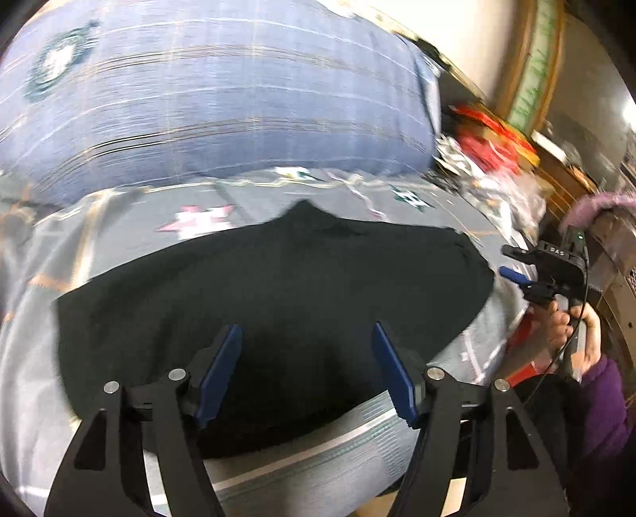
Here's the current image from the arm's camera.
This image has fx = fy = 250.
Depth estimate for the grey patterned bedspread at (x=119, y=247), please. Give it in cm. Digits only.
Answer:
22.2
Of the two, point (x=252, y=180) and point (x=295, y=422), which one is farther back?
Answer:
point (x=252, y=180)
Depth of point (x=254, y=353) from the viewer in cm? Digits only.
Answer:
15.9
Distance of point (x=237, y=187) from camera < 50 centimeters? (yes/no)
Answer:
yes
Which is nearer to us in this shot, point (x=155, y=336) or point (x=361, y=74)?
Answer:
point (x=155, y=336)
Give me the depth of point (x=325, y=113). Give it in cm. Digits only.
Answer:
45.5
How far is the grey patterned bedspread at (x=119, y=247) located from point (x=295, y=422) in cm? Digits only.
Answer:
25.9
